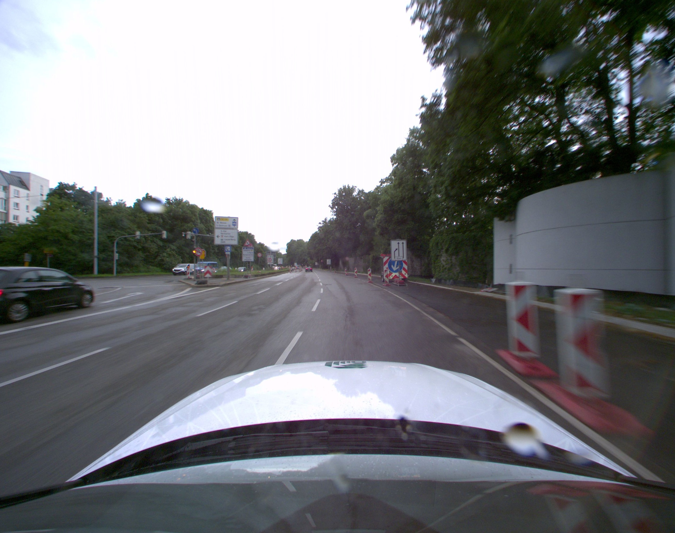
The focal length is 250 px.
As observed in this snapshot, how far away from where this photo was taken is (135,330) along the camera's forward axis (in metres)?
5.91

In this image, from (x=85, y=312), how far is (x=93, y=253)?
1472 inches

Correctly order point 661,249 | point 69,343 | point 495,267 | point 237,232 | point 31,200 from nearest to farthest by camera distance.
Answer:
point 69,343
point 661,249
point 495,267
point 237,232
point 31,200

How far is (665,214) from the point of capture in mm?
7578

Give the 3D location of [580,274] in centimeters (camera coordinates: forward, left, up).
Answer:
(878, -827, -32)

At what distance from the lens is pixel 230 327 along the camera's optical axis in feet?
20.1

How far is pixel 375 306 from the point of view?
9.21 meters

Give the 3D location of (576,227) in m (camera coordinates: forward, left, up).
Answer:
(8.86, -8.21, 1.29)

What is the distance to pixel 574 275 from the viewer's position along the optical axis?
891 centimetres

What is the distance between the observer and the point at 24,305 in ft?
22.3

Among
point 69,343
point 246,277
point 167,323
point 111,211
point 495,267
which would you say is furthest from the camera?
point 111,211

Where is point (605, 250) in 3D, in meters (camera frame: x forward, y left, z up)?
(8.31, -8.67, 0.47)

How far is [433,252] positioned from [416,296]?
40.3ft

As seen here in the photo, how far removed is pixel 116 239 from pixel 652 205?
5138 cm

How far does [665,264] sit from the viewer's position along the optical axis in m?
7.64

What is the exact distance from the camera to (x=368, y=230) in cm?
5457

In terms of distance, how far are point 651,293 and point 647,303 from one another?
29 centimetres

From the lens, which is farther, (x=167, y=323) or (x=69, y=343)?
(x=167, y=323)

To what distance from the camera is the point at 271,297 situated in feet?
38.9

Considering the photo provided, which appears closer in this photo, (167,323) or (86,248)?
(167,323)

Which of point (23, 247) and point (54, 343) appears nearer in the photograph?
point (54, 343)

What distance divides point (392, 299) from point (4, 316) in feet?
38.3

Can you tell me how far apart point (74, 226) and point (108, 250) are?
4.82 meters
